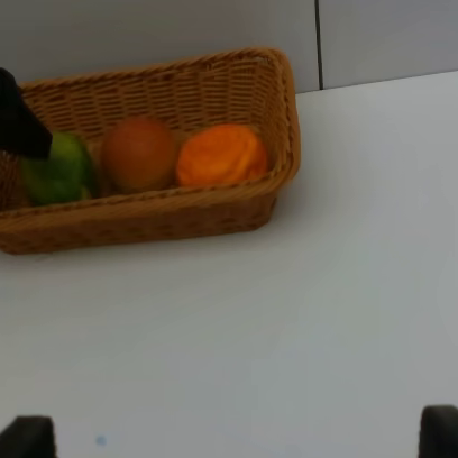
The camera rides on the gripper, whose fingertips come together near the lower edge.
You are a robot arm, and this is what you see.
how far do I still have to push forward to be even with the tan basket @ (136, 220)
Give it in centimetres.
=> 39.2
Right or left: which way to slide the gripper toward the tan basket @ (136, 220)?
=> left
